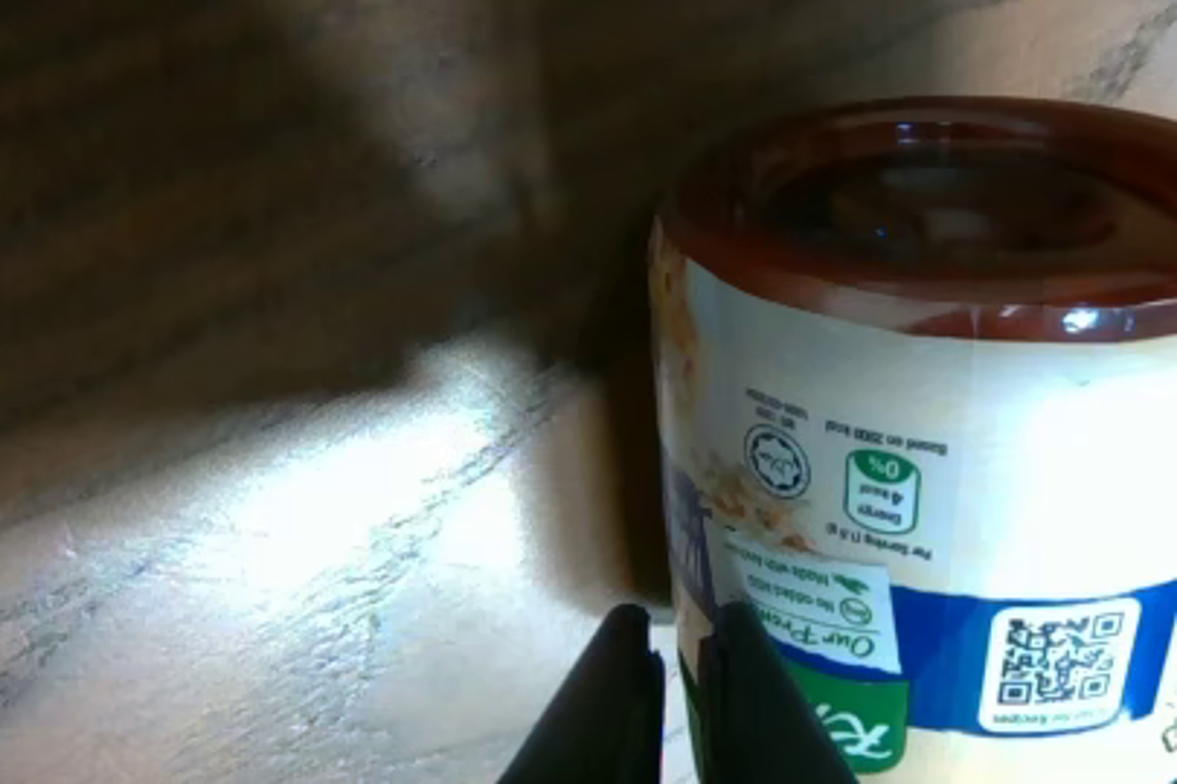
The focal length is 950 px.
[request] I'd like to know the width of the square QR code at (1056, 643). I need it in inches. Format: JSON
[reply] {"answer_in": 0.5}
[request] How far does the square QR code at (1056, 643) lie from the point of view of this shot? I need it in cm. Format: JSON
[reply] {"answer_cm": 8.8}
